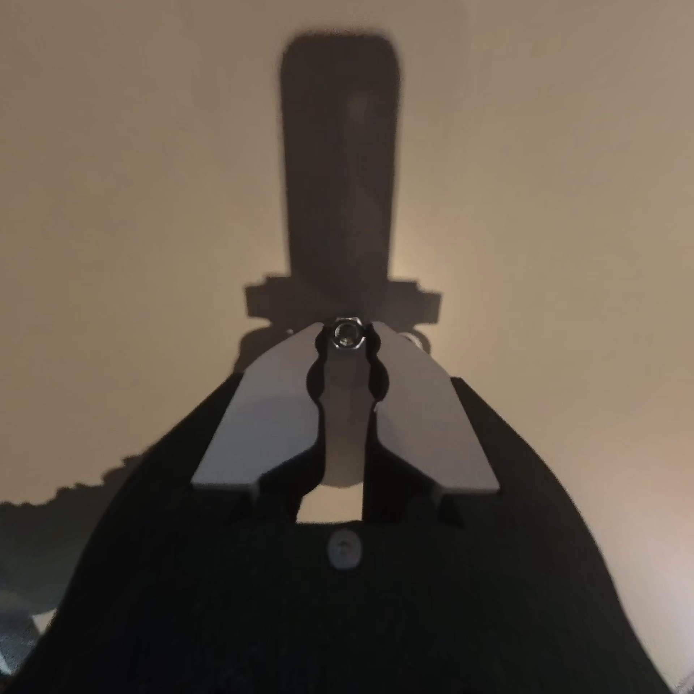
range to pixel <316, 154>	12.5 cm
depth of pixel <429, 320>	15.0 cm
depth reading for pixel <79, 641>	4.2 cm
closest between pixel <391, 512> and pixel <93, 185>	Pixel <93, 185>
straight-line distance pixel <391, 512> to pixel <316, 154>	19.4 cm
